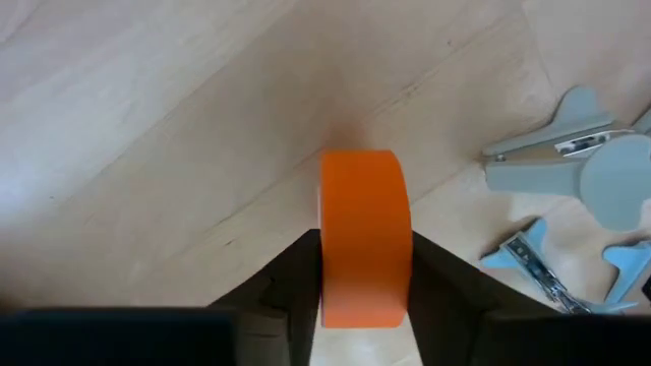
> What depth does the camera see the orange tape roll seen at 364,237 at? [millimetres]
About 88 mm from the camera.
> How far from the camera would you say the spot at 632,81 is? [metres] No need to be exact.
It's 0.13 m away.
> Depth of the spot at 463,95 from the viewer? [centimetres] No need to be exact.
About 13 cm.
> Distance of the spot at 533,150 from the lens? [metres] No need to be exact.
Approximately 0.14 m.
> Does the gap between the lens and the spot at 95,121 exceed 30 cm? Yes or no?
no
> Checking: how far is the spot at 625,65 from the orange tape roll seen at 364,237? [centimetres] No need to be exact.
Straight line: 13 cm.
